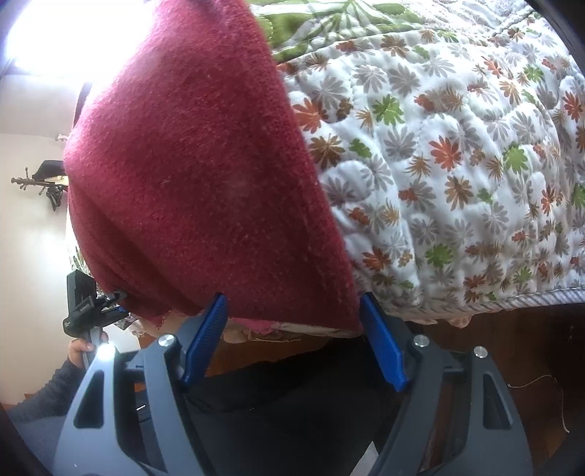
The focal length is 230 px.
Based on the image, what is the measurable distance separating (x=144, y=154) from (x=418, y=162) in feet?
0.488

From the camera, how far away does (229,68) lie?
7.2 cm

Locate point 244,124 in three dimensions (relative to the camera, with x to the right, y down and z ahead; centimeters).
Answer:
(-2.1, -5.3, 8.5)

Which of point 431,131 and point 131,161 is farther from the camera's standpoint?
point 131,161

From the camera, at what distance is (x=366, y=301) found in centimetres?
10.4

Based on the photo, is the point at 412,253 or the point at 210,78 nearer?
the point at 210,78

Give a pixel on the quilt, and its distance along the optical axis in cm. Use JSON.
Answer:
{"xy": [457, 175], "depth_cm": 7.9}

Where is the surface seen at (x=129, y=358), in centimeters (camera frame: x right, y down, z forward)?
(-6.4, 4.4, 6.0)

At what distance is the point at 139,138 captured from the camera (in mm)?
97

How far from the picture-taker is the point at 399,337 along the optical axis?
0.077 m

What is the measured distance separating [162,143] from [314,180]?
0.085 m

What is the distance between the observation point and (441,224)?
0.300ft

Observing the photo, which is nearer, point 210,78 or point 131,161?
point 210,78

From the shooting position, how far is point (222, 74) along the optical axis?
7.4 centimetres

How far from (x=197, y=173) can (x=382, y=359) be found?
0.123 m

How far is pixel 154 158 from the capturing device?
102 mm

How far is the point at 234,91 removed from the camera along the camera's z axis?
0.254 feet

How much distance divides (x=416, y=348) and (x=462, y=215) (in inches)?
2.61
